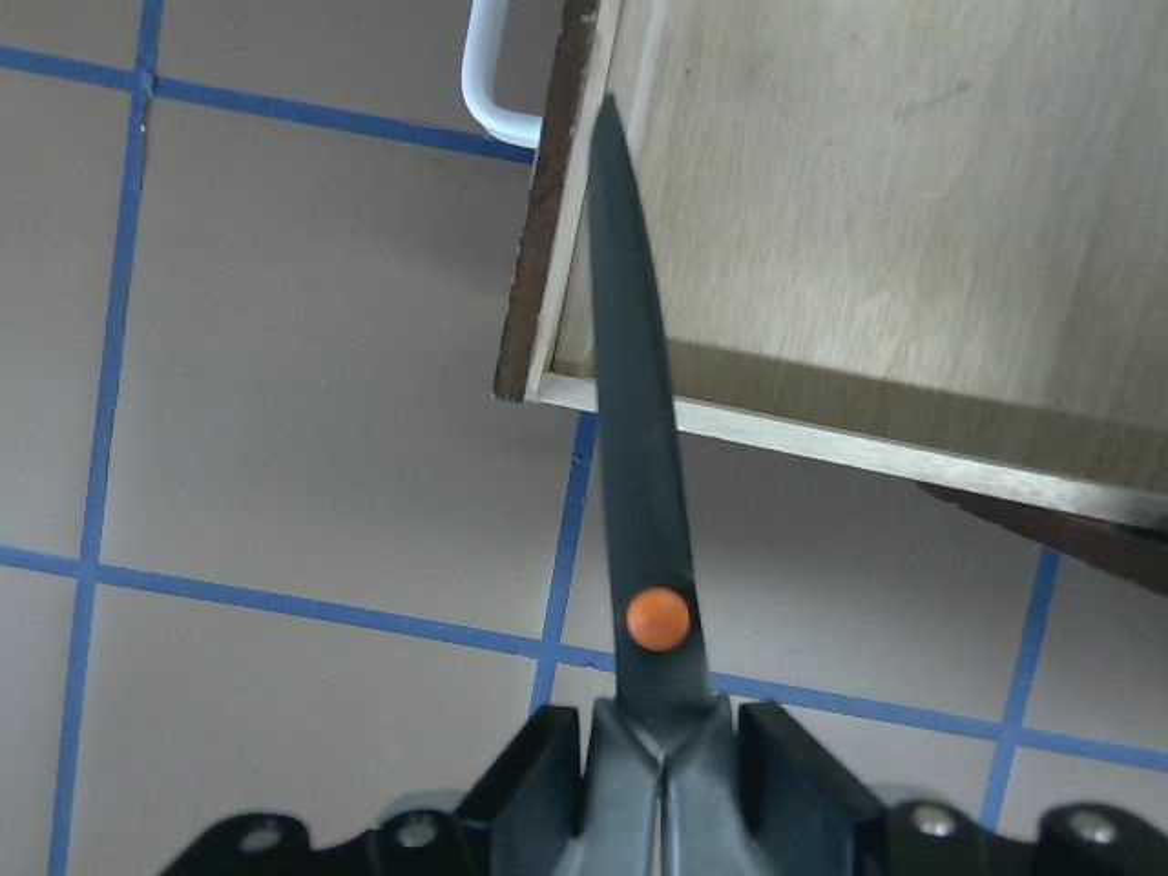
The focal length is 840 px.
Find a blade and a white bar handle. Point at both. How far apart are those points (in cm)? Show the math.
Blade: pixel (663, 688), depth ≈ 14.1 cm
White bar handle: pixel (508, 126), depth ≈ 26.5 cm
Offset in the image plane ≈ 14.5 cm
Depth offset = 26.5 − 14.1 = 12.4 cm
Straight-line distance = √(offset in the image plane² + depth offset²) = √(14.5² + 12.4²) = 19.1 cm
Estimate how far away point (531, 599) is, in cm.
42.7
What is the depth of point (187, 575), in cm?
42.9
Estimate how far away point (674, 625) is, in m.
0.139
